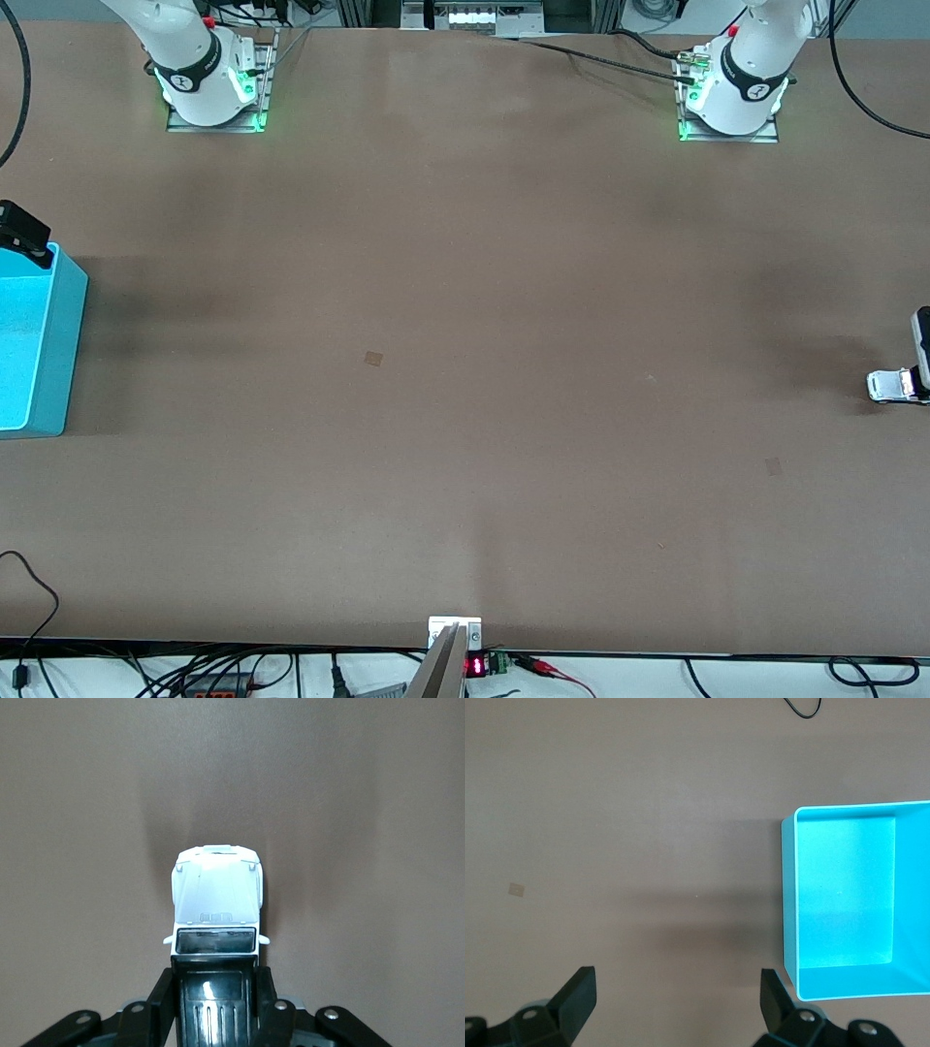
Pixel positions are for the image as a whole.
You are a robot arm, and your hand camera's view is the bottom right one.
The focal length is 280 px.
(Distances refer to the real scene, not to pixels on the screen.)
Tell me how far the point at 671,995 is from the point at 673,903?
190mm

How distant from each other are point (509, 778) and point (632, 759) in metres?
0.23

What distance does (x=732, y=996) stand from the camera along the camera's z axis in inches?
22.47

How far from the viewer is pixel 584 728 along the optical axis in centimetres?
51.7

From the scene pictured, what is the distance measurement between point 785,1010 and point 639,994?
518 mm

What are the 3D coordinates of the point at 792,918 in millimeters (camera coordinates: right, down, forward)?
(158, 77, 478)

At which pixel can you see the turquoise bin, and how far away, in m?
(790, 916), 0.490 m

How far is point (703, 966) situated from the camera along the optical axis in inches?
22.21

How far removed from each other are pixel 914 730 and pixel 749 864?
0.40m

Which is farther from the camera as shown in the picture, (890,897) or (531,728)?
(890,897)

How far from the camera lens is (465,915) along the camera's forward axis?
550mm

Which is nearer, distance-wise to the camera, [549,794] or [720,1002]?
[549,794]

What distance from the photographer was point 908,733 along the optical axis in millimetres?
523

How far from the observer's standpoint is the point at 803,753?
1.722 feet

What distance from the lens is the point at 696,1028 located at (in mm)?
577

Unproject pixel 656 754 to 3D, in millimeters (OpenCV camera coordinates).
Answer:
(-79, -223, 523)

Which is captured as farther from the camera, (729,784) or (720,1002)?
(720,1002)

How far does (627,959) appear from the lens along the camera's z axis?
0.56m
